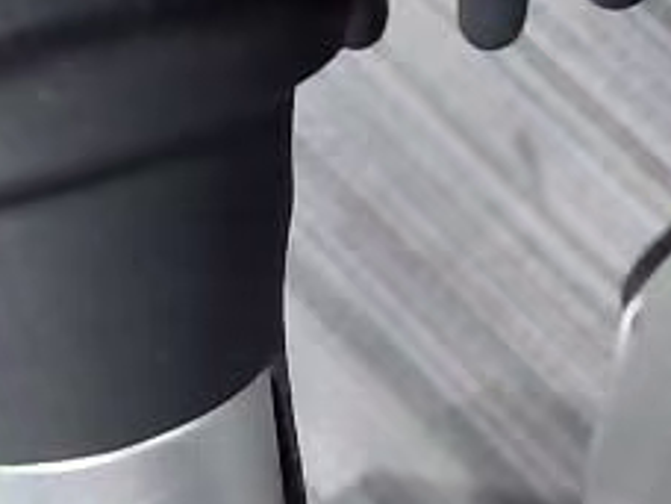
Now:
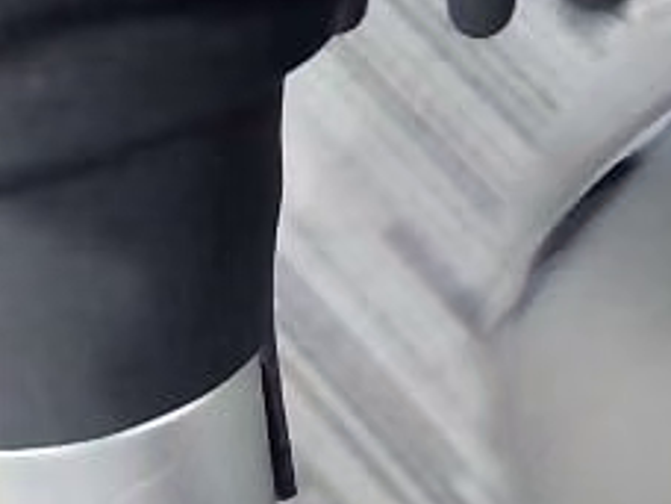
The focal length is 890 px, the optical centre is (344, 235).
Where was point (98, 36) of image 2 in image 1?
on the gripper
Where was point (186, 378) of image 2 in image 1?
on the gripper
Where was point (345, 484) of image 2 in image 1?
hidden
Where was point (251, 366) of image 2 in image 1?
on the gripper
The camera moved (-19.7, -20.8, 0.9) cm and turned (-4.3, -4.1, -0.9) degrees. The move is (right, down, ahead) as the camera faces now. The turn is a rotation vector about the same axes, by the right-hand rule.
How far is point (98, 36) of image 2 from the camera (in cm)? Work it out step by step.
Same point in image 1: it moves with the camera, so can't triangulate
Estimated depth ≈ 5.1 cm
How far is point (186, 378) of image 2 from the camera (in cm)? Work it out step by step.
Same point in image 1: it moves with the camera, so can't triangulate
Estimated depth ≈ 6.4 cm
